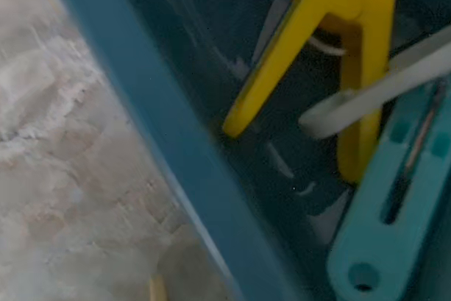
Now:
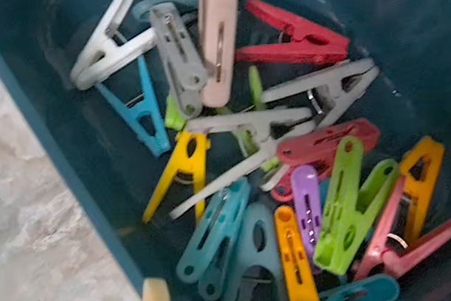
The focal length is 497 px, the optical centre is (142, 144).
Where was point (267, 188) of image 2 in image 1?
out of view
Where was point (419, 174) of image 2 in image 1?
out of view
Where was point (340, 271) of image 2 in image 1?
out of view
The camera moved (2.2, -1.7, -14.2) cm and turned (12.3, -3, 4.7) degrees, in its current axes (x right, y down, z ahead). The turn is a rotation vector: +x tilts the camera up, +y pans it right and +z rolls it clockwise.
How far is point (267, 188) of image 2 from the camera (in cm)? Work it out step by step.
Match in image 1: out of view, so can't triangulate
Estimated depth ≈ 23.5 cm
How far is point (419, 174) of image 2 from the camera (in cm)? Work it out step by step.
Match in image 1: out of view, so can't triangulate
Estimated depth ≈ 23.7 cm
